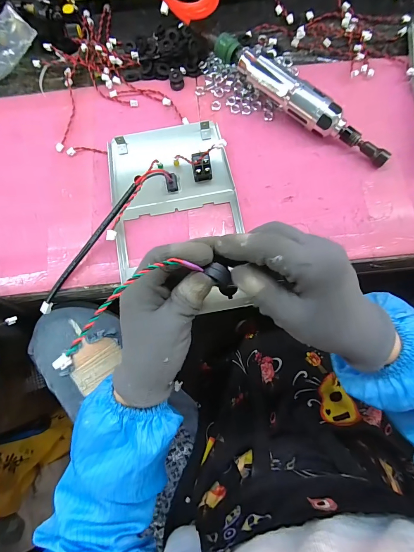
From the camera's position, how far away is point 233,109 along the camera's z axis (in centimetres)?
39.9

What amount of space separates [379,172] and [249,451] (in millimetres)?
390

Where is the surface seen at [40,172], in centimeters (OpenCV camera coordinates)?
(-21.7, -13.4, 38.9)

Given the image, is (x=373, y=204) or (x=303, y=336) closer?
(x=303, y=336)

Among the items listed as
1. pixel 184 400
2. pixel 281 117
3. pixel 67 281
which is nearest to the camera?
pixel 67 281

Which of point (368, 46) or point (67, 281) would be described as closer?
point (67, 281)

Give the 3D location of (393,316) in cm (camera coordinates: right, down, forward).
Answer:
(17.1, 3.7, 27.4)

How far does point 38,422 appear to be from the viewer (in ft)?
1.95

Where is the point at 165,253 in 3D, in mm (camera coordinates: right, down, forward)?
(-32, -17, 231)

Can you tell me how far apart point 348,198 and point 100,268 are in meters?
0.31

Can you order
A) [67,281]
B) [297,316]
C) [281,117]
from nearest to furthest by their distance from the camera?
[297,316] < [67,281] < [281,117]

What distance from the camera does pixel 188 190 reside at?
36.8 cm

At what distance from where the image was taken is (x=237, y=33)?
429mm

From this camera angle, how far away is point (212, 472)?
0.39m

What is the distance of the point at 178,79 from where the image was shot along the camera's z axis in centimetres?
41.1

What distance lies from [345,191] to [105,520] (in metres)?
0.42

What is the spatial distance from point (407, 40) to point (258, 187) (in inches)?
11.89

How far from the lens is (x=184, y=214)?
366 mm

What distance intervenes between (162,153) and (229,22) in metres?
0.26

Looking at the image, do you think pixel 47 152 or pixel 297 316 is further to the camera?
pixel 47 152

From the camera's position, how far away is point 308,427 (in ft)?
1.39

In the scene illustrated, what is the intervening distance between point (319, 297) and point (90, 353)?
285 mm

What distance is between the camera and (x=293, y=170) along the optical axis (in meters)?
0.38
